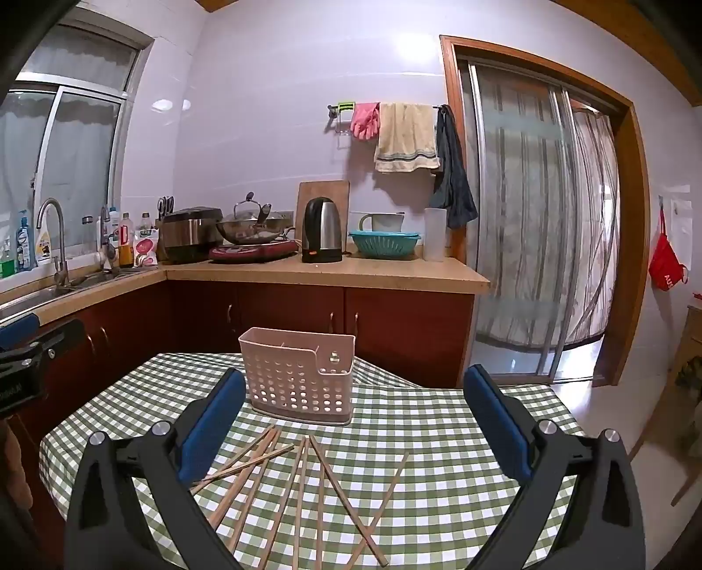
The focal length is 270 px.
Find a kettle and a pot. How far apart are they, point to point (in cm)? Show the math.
Kettle: at (320, 224), depth ≈ 88.2 cm
Pot: at (245, 228), depth ≈ 95.7 cm
Gap across the image ≈ 30.7 cm
Depth gap = 95.7 - 88.2 = 7.5 cm
Total distance = √(gap across the image² + depth gap²) = √(30.7² + 7.5²) = 31.6 cm
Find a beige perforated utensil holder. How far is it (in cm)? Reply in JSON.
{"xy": [298, 375], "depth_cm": 39.4}
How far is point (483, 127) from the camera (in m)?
1.09
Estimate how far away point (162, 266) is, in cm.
92.7
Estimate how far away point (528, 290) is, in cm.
137.2
